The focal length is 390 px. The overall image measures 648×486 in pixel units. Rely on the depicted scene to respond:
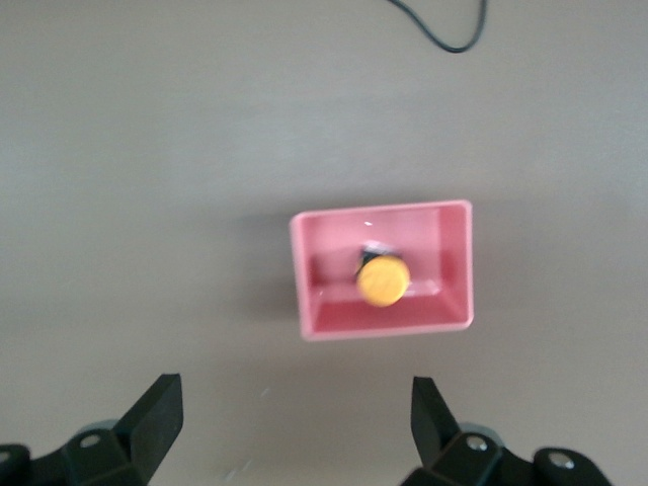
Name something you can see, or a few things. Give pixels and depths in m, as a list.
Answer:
- pink-red box (334, 271): 0.396 m
- button (384, 279): 0.315 m

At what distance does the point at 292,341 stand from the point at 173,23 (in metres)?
0.329

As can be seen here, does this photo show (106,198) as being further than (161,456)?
Yes

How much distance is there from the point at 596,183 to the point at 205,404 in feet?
1.517

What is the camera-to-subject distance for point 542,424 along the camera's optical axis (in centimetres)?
42.3

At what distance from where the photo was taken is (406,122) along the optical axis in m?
0.372

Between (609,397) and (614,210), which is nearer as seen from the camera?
(614,210)

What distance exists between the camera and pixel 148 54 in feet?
1.199

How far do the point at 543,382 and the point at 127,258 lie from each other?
17.93 inches

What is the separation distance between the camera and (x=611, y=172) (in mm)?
377

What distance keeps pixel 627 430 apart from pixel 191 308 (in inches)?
19.13

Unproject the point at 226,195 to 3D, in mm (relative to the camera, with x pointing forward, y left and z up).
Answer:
(387, 99, 48)

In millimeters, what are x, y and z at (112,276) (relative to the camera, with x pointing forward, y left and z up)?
(402, 221, -33)

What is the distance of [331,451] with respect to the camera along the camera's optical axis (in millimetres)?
433

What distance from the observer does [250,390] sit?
42.2 centimetres

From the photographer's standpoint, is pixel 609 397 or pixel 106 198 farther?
pixel 609 397

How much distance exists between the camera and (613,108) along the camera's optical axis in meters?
0.366

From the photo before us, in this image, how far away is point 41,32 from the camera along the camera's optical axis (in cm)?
36.5
